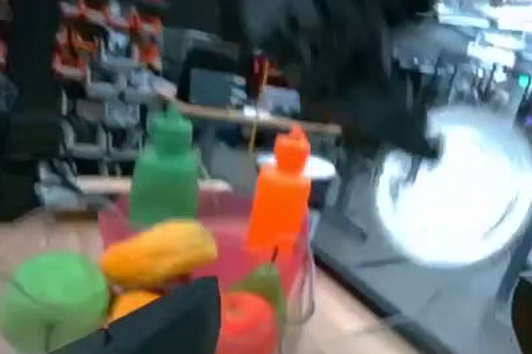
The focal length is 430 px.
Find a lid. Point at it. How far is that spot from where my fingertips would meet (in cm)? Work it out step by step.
Where the fingertips would meet: at (364, 290), depth ~ 10.9 cm
Lid: at (171, 130), depth ~ 52.4 cm
Forward = object depth - fingertip depth = 52.4 - 10.9 = 41.5 cm
Right of the fingertips ~ -19.6 cm
Down from the fingertips ~ -12.6 cm
Distance = sqrt(forward**2 + right**2 + down**2) = sqrt(41.5**2 + (-19.6)**2 + (-12.6)**2) = 47.6 cm
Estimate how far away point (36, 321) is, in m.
0.318
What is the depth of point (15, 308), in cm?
31.4
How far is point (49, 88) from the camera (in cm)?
52.6
